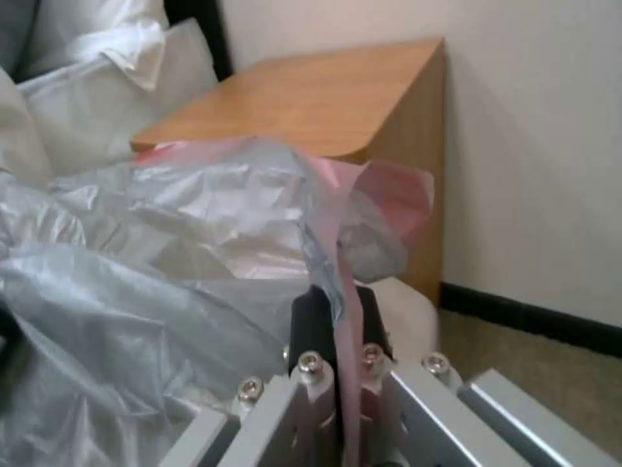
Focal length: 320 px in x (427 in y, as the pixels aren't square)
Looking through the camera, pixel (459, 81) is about 519 millimeters away.
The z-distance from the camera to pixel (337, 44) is 599 millimeters.
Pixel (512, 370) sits 596 millimeters from the camera.
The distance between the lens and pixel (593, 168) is 471 millimeters.
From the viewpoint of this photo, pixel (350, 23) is 572 millimeters away.
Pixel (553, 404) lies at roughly 541 millimeters from the camera.
